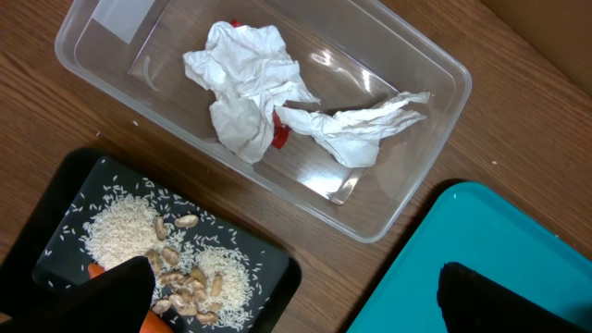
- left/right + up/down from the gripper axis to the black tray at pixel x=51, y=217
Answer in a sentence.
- The in-plane displacement from the gripper axis to the black tray at pixel x=51, y=217 amounts to 26.7 centimeters left and 11.8 centimeters down.
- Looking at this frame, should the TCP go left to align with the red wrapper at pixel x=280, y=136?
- Yes.
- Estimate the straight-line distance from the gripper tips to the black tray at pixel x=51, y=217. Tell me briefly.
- About 35.0 centimeters from the black tray at pixel x=51, y=217.
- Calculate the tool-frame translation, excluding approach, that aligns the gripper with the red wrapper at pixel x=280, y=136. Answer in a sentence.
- The alignment correction needed for the red wrapper at pixel x=280, y=136 in gripper coordinates is 1.8 centimeters left and 3.8 centimeters down.
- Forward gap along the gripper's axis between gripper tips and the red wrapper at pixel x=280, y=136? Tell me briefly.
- 22.9 centimeters forward.
